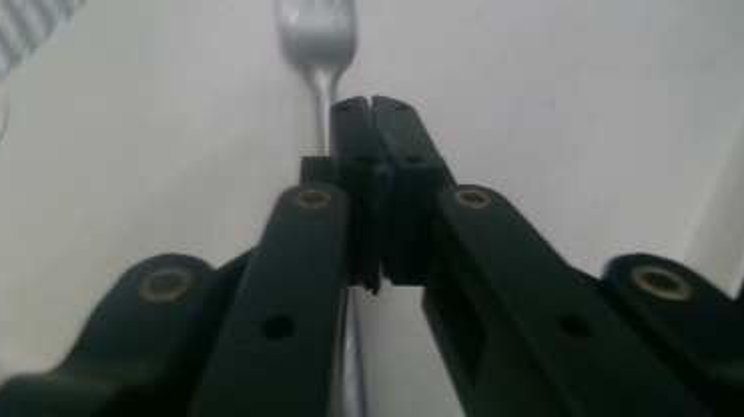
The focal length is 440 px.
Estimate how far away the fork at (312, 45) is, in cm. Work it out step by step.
Physical size ≈ 2.3 cm
Edges: (281, 45), (355, 45)
Size in pixels = 355 − 281 = 74 px
Distance = focal length × physical size / size in pixels = 440 × 2.3 / 74 = 13.7 cm
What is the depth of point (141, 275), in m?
0.065
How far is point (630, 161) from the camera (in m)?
0.150
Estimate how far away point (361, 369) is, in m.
0.120
